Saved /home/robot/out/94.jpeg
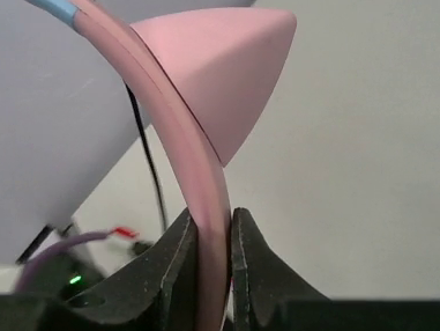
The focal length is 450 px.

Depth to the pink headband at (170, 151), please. ~12.9 centimetres
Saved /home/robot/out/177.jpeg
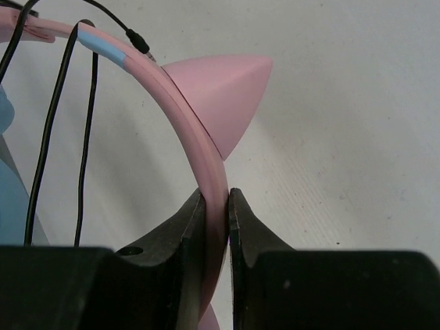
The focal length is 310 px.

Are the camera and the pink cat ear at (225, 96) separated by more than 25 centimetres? Nope
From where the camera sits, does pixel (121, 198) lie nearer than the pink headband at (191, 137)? Nope
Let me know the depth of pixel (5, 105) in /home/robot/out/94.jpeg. ~81.0 centimetres
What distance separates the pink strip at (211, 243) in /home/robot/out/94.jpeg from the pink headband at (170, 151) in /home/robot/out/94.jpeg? ~2.9 centimetres
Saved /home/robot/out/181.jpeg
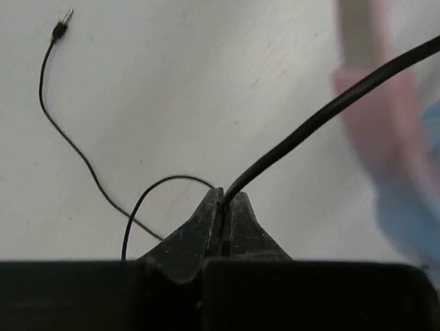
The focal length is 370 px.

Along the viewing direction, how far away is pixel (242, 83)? ~30.8 centimetres
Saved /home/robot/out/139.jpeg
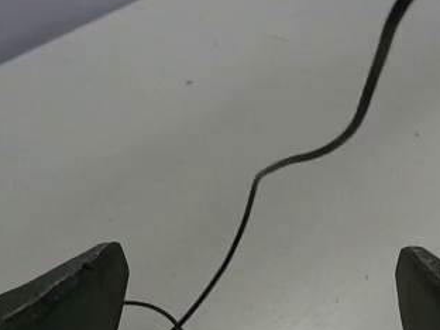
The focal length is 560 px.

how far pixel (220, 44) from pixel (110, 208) ~24.6 centimetres
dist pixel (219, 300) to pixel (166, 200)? ~10.8 centimetres
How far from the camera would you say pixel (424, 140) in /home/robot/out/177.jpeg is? ~28.9 centimetres
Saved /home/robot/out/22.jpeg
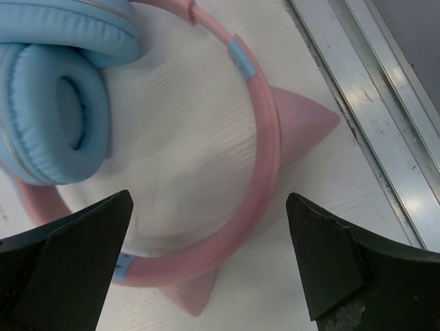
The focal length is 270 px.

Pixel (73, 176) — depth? ~16.3 centimetres
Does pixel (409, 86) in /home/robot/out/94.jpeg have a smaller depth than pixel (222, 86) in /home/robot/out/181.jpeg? Nope
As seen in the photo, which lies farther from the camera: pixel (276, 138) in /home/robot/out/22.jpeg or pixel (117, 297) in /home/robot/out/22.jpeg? Pixel (117, 297) in /home/robot/out/22.jpeg
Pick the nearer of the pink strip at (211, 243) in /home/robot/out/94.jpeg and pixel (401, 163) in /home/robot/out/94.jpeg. The pink strip at (211, 243) in /home/robot/out/94.jpeg
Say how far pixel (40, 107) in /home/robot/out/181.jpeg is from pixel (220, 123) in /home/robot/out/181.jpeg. ~17.1 centimetres
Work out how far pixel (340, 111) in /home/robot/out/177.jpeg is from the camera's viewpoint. ~30.2 centimetres
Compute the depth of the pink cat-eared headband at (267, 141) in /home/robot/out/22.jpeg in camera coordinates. ~16.9 centimetres
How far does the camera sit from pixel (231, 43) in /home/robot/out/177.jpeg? ~32.6 centimetres
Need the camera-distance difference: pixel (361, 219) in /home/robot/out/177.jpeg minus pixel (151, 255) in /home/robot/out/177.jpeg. ~21.4 centimetres
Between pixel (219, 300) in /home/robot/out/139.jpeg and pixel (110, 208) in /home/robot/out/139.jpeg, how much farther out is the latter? ~8.8 centimetres
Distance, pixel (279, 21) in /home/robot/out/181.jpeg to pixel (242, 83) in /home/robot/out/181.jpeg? ~5.8 centimetres
